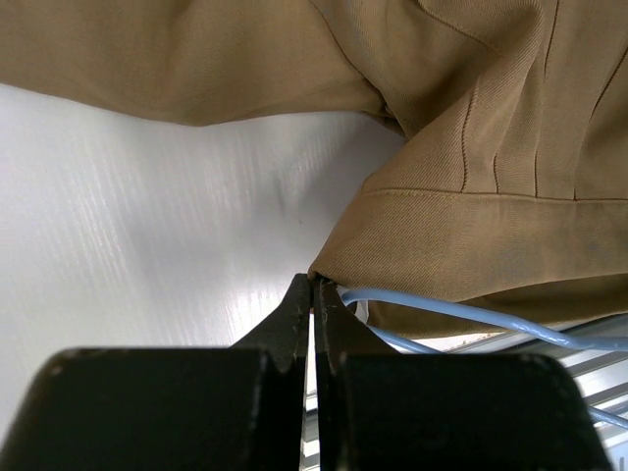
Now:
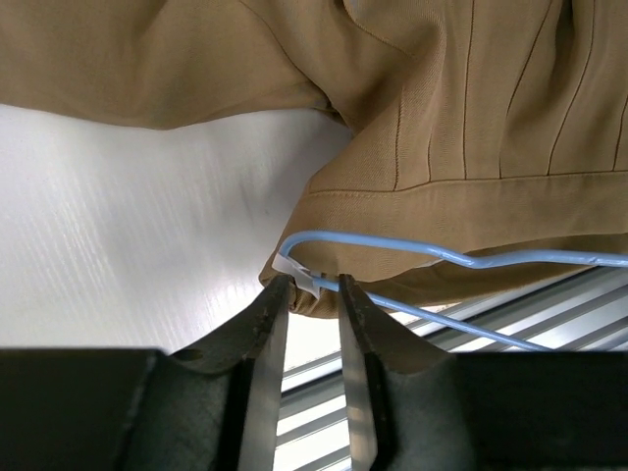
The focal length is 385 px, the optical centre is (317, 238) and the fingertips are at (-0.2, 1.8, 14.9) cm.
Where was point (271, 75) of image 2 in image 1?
[321, 71]
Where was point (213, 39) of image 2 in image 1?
[258, 27]
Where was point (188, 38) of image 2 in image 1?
[230, 25]
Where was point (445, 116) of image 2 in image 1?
[520, 119]
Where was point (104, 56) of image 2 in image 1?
[135, 40]
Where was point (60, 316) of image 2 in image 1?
[71, 319]
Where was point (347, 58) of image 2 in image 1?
[414, 52]
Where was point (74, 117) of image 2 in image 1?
[98, 107]
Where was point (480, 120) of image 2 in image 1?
[555, 130]
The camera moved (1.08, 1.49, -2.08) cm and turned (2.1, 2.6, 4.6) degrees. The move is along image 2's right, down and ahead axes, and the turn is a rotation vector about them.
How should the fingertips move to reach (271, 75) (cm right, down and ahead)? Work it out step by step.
In image 1: (321, 71)
Lens distortion: small
Corrected for the turn = (321, 71) rotated by (-2.1, -2.6, -4.6) degrees = (291, 88)
Shift in x = 291 - 271 = 20 px
Pixels from centre = 291 - 317 = -26 px
Depth = (focal length · move right - pixels from centre · move ahead) / shift = (385 · 1.08 - (-26) · (-2.08)) / 20 = (415.8 - 54.08) / 20 = 361.72 / 20 = 18.1 cm
Right of the camera = (x - centre x) · depth / focal length = (271 - 317) · 18.1 / 385 = -2.2 cm
Down from the camera = (y - centre y) · depth / focal length = (75 - 238) · 18.1 / 385 = -7.7 cm
From the fingertips = (right, down, depth) - fingertips = (-2.2, -7.7, 18.1) - (-0.2, 1.8, 14.9) = (-2.0, -9.5, 3.2) cm
If I closed now, would that point be between the fingertips? no
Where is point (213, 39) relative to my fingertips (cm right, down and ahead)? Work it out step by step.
In image 1: (258, 27)
Lens distortion: small, but the point shifts too little to triangulate reliably
Depth by eye ≈ 17.1 cm
Right of the camera = (x - centre x) · depth / focal length = (213 - 317) · 17.1 / 385 = -4.6 cm
Down from the camera = (y - centre y) · depth / focal length = (39 - 238) · 17.1 / 385 = -8.8 cm
From the fingertips = (right, down, depth) - fingertips = (-4.6, -8.8, 17.1) - (-0.2, 1.8, 14.9) = (-4.4, -10.6, 2.2) cm
If I closed now, would that point be between the fingertips? no
